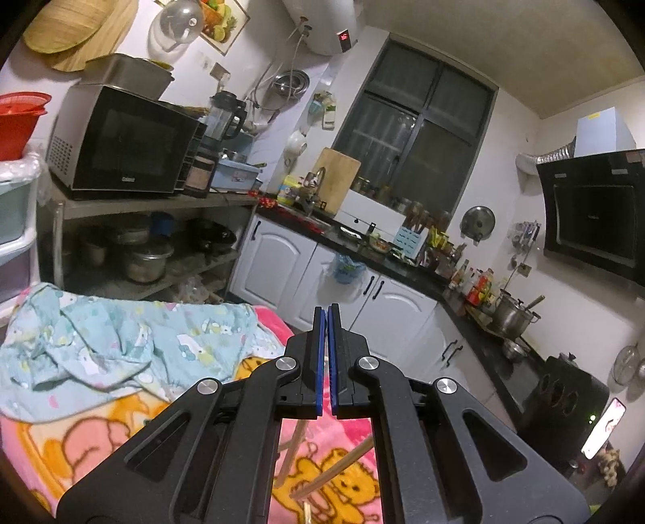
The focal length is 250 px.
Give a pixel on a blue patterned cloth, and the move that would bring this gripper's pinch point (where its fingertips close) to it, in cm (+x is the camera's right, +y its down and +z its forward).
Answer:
(121,343), offset (-37.8, 12.8, 20.3)

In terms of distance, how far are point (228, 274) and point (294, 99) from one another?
50.82 inches

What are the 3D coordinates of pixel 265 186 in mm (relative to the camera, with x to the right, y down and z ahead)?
(-405, -497, 1688)

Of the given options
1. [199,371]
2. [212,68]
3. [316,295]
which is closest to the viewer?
[199,371]

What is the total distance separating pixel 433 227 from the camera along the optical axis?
179.6cm

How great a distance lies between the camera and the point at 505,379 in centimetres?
58.6

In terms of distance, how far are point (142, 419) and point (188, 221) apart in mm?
1261

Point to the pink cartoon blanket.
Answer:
(101, 439)

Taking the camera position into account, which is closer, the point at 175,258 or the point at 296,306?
the point at 175,258

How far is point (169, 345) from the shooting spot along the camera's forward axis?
0.420 metres

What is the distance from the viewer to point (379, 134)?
1934 mm

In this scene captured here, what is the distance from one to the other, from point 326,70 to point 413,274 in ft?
5.265

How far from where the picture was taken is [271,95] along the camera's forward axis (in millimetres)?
1465

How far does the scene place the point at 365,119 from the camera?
192.8 cm

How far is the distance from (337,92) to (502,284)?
1.957 metres

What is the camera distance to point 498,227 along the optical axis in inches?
66.71

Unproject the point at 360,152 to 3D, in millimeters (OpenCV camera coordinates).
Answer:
(333, -897, 1986)

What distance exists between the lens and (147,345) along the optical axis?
1.245 ft

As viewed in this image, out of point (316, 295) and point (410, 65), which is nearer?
point (316, 295)
